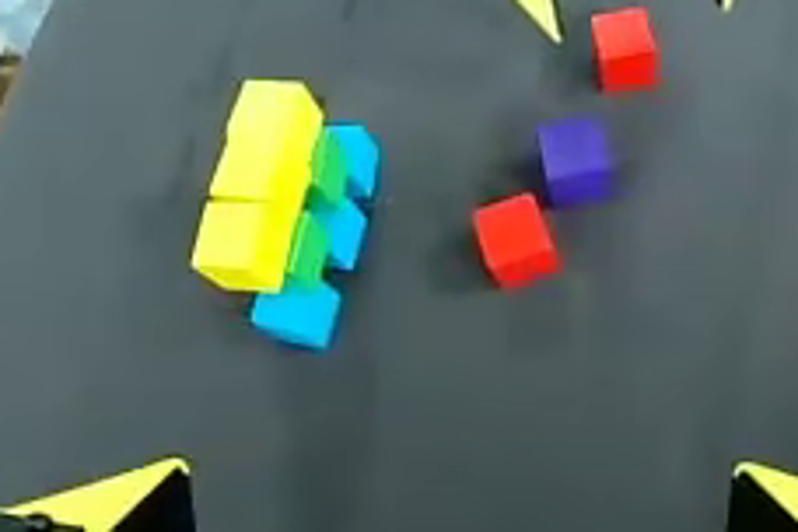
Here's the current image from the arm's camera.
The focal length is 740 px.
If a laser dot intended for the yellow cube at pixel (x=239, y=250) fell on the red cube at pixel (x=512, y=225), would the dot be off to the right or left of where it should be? right
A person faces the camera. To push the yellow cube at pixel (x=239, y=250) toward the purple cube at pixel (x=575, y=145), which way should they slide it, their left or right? left
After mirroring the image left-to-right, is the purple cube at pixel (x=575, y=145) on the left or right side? left
